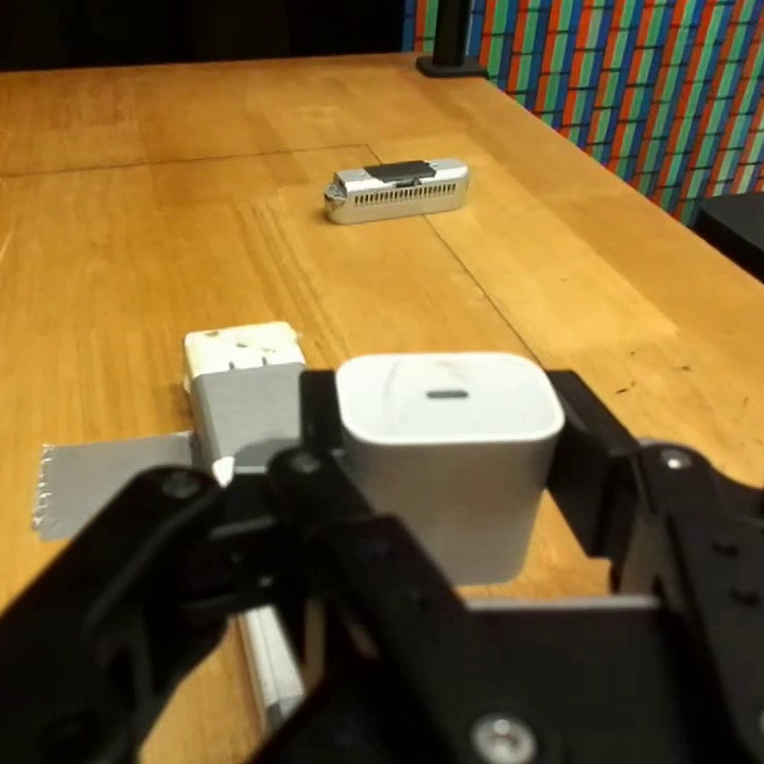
| the small gray gadget breadth | 0.030 m |
| measured depth of the small gray gadget | 0.446 m |
| the small gray gadget len | 0.087 m |
